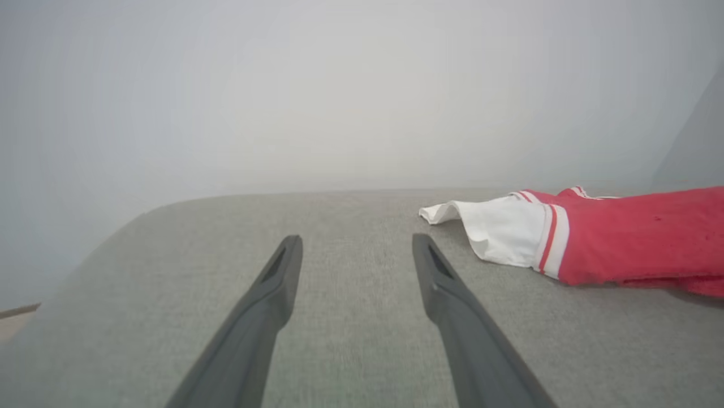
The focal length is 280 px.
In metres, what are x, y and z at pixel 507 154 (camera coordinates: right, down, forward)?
(0.295, -0.128, 0.560)

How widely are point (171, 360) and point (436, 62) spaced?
1.687ft

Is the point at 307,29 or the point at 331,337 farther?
the point at 307,29

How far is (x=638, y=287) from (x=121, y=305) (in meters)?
0.405

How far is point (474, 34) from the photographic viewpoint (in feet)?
1.434

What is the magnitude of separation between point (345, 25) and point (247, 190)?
35.5cm

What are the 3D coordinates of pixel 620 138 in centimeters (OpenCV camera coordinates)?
(53.5, -16.3, 55.3)

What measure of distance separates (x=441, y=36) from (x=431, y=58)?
34 mm

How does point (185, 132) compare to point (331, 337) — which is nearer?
point (331, 337)

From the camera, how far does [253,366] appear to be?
6.4 cm

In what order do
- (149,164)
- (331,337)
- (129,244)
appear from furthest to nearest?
(149,164)
(129,244)
(331,337)

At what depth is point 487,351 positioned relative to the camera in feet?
0.200

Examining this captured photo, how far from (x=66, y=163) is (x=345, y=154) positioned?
0.556m

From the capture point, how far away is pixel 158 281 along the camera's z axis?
8.95 inches

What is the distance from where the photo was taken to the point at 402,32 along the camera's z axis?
431 millimetres

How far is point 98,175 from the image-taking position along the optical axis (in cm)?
54.0

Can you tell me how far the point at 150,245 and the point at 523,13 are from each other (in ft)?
1.977

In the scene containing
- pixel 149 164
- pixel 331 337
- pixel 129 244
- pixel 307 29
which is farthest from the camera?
pixel 149 164

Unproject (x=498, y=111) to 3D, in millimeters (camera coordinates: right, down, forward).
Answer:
(254, -197, 510)

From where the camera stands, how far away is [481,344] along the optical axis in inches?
2.48

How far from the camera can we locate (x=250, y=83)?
0.463 m

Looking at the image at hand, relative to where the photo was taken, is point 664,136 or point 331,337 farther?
point 664,136

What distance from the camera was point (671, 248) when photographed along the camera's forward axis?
18.7 cm
